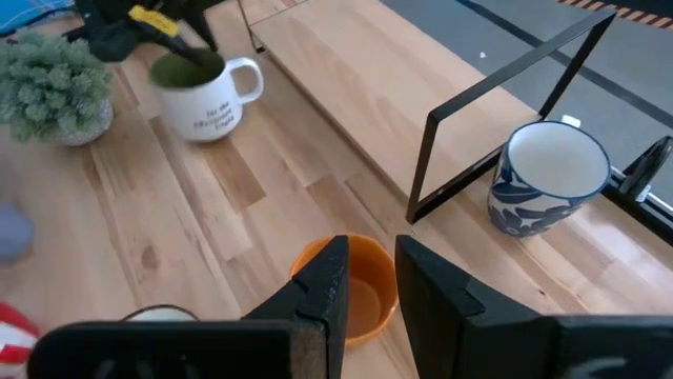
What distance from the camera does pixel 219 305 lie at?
1.193ft

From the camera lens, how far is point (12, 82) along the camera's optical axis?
39.1cm

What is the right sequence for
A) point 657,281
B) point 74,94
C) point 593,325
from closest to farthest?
1. point 593,325
2. point 657,281
3. point 74,94

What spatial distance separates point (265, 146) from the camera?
0.471m

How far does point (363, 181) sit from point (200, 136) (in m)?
0.222

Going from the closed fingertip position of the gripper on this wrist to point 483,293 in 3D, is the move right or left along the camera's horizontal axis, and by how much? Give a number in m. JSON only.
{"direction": "right", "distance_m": 0.017}

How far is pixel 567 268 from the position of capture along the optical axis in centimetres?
35.6

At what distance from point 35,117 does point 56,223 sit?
13.4cm

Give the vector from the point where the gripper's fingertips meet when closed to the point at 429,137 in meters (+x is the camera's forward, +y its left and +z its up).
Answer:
(0.148, -0.054, 0.058)

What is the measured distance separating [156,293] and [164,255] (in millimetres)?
44

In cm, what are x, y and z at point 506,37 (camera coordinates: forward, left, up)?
(185.4, -89.1, 83.3)

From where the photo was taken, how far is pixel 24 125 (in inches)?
15.89

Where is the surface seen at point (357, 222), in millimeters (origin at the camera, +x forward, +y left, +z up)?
(402, -16, -38)

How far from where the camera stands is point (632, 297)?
13.26 inches

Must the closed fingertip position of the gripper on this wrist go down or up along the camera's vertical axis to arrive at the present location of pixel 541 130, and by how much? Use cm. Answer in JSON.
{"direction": "up", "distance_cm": 7.5}

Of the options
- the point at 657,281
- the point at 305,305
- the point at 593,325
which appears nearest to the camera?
the point at 593,325

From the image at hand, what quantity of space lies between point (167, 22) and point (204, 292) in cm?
29.9

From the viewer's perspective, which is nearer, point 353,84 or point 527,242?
point 527,242

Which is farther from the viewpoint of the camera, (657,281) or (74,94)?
(74,94)

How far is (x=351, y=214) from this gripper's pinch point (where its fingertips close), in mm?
299

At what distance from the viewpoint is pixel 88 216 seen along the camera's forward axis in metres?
0.434

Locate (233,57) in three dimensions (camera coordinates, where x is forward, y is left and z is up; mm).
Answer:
(576, 185, 224)

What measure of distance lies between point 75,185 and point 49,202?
0.035 meters

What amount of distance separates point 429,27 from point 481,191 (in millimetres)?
1818

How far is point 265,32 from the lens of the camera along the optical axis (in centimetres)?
53.3

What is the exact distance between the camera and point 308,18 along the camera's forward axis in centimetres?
54.0
